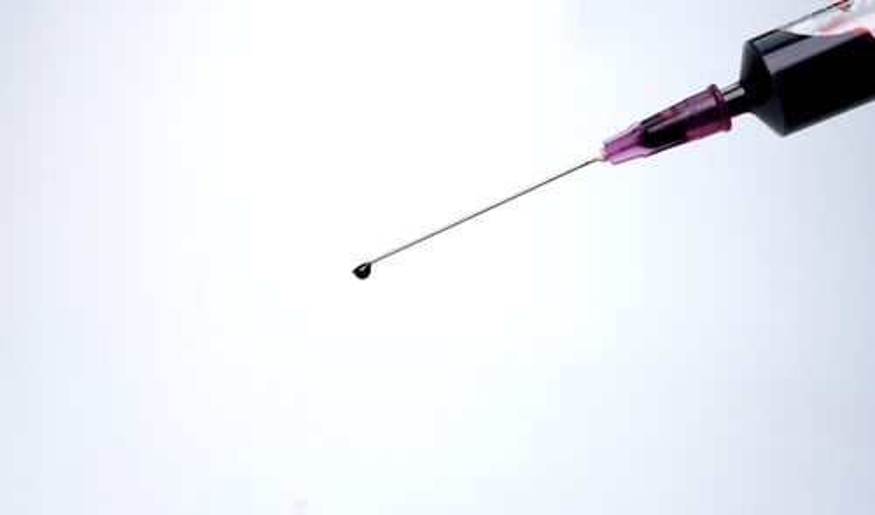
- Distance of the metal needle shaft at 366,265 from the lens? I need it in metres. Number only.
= 0.107
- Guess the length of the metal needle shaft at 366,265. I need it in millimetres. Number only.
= 38
